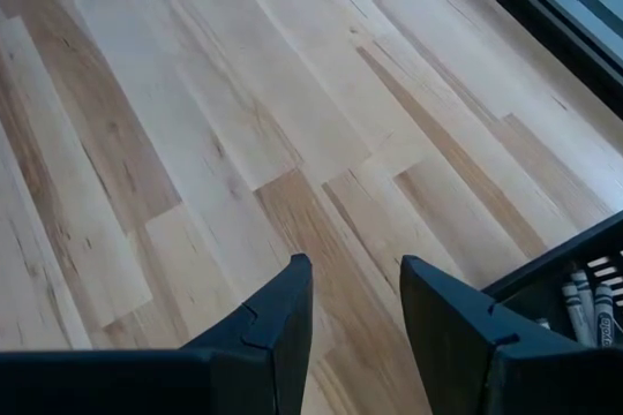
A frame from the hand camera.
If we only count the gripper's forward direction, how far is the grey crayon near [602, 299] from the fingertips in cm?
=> Approximately 9.8 cm
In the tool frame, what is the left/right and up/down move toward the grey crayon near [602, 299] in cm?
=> Right 15.9 cm, down 7.7 cm
